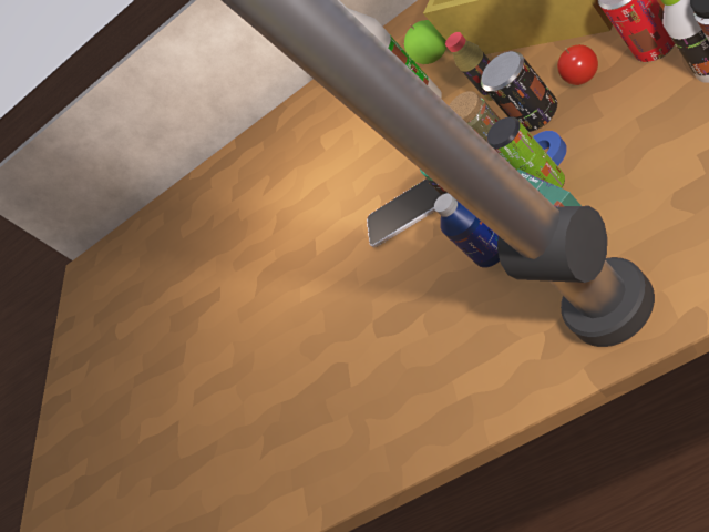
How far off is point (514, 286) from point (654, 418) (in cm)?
98.2

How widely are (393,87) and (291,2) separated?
128 mm

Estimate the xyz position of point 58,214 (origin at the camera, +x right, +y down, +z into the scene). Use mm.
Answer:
(-708, -123, 2202)

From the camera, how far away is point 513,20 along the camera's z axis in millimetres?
1485

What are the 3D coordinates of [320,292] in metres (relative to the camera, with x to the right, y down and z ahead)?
(-0.057, 0.044, 1.543)

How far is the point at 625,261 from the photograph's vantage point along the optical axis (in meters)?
1.12

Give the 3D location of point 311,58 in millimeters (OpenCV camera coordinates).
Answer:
(-36, -177, 782)

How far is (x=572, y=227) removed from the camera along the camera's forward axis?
39.07 inches

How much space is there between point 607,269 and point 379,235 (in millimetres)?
509

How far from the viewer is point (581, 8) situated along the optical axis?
54.98 inches

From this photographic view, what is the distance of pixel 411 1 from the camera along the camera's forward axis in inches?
74.52

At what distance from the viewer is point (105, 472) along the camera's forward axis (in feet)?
5.49

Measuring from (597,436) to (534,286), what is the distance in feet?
3.37

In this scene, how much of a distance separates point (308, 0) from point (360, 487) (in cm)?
72.5

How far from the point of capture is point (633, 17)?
1.26 m

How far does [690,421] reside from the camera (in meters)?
2.01

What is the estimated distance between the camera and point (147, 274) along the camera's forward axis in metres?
1.97

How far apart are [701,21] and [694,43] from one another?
0.231 feet
